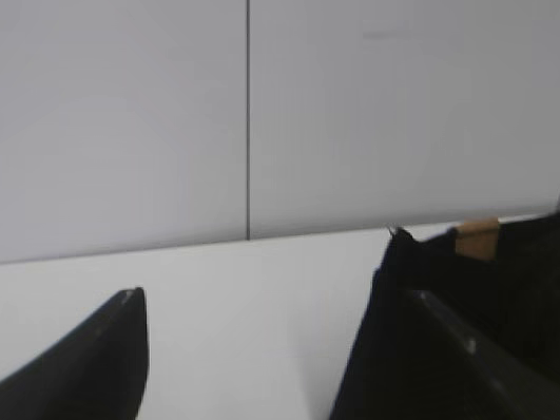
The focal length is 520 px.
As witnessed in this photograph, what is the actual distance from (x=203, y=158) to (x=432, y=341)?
1.313 feet

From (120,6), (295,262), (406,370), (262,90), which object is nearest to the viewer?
(406,370)

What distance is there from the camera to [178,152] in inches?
18.65

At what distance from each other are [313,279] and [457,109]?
0.213 metres

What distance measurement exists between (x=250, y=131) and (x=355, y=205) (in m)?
0.140

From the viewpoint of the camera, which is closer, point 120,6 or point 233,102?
point 120,6

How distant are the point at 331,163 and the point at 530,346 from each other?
0.987 feet

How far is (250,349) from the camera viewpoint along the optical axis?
440mm

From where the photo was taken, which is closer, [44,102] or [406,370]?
[406,370]

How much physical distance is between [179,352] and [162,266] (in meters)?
0.103

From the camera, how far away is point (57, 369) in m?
0.083

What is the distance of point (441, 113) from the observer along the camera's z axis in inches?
19.73

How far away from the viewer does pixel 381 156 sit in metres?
0.513

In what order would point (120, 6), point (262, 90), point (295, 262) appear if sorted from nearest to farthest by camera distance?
1. point (120, 6)
2. point (262, 90)
3. point (295, 262)

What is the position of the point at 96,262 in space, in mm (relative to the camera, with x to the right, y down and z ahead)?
(-182, 52, 513)

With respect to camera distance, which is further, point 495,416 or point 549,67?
point 549,67

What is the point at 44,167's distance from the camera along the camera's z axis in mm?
463

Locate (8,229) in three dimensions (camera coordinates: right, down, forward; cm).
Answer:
(-25.7, 1.8, 48.8)

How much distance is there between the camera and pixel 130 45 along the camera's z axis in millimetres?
423

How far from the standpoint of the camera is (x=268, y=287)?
497 millimetres

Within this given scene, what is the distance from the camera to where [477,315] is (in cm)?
24.5

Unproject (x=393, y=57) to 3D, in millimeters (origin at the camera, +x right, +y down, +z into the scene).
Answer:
(102, -137, 465)

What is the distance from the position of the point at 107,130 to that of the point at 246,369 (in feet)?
0.780
